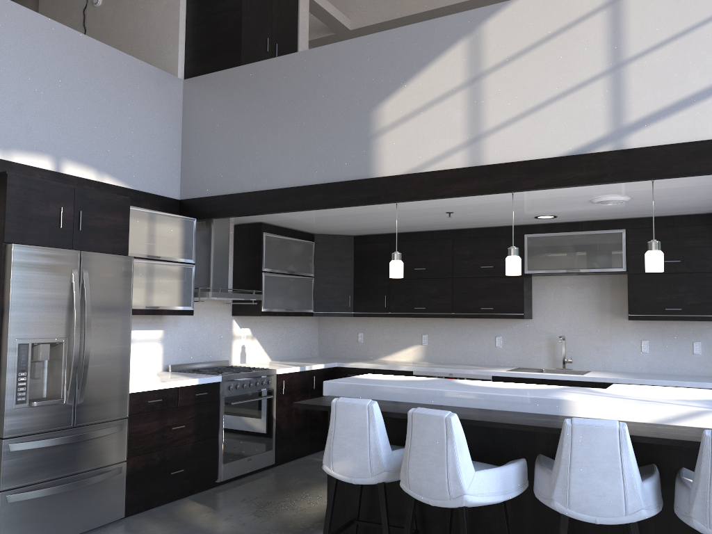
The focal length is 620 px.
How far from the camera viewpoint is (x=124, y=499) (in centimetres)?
412

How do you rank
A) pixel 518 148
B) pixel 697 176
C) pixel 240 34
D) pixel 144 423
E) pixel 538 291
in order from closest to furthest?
pixel 697 176
pixel 518 148
pixel 144 423
pixel 240 34
pixel 538 291

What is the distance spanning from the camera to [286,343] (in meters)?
6.89

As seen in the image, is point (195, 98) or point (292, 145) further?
point (195, 98)

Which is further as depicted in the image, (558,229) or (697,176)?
(558,229)

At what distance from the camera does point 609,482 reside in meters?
2.61

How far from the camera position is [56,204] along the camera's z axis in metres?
3.78

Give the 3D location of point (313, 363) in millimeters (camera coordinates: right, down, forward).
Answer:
(-436, 899, 6387)

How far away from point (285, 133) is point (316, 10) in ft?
7.50

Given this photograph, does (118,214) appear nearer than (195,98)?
Yes

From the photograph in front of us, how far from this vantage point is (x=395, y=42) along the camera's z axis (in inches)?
178

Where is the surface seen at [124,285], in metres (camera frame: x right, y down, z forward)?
(-1.56, 0.06, 4.14)

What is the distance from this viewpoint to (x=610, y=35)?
3789 mm

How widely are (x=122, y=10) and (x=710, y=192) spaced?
5459 mm

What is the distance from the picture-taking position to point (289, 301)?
6345mm

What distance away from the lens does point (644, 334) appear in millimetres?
5699

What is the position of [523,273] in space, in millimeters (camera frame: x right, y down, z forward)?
(1622, -28, 5955)

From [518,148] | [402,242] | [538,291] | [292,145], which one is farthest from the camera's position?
[402,242]

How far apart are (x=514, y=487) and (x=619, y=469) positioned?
1.70ft

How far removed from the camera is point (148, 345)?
17.0 ft

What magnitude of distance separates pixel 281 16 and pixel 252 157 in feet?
5.45

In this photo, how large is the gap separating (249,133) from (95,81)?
48.5 inches

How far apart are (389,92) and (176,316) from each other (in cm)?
268
